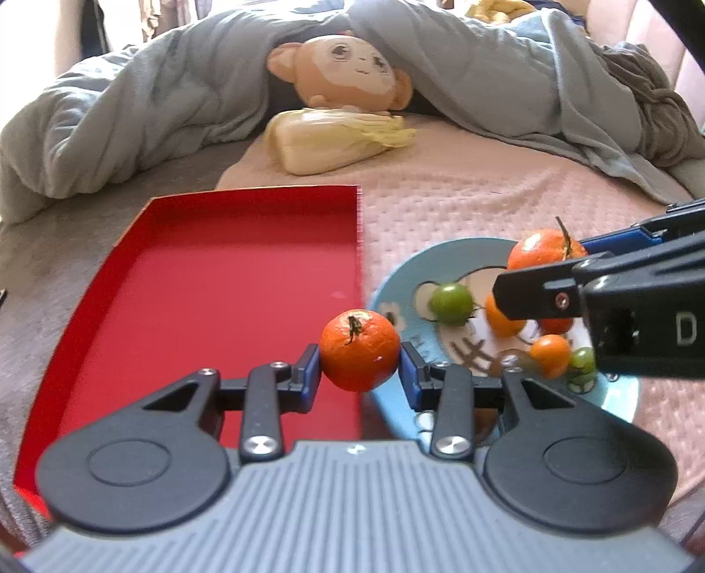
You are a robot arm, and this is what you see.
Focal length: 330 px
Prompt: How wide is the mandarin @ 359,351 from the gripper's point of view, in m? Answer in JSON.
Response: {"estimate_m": 0.035}

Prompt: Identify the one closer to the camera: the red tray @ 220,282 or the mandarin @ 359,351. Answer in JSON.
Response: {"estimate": "mandarin"}

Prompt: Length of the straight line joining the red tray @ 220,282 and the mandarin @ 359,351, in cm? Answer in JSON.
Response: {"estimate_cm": 17.8}

